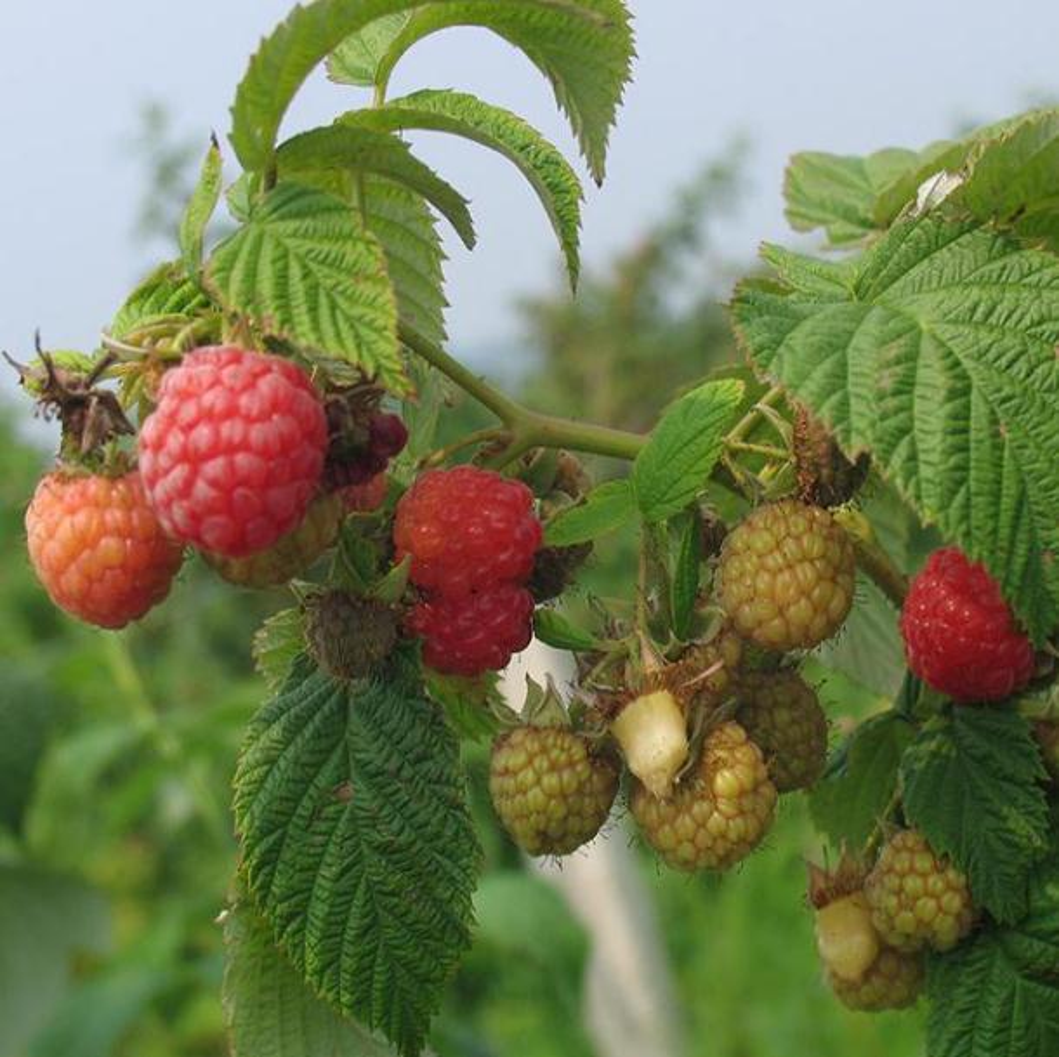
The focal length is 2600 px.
Query: Is the breadth of the ripe red raspberry @ [233, 450] smaller than 3 centimetres?
Result: Yes
Query: How long is the green leaf @ [360, 842] physically?
Result: 4.2 centimetres
Query: How wide should I open the fingers to get around the green leaf @ [360, 842]?
Result: 2.5 centimetres
Query: open gripper how much for the young green fruit @ [787, 577]?
Result: 1.4 centimetres
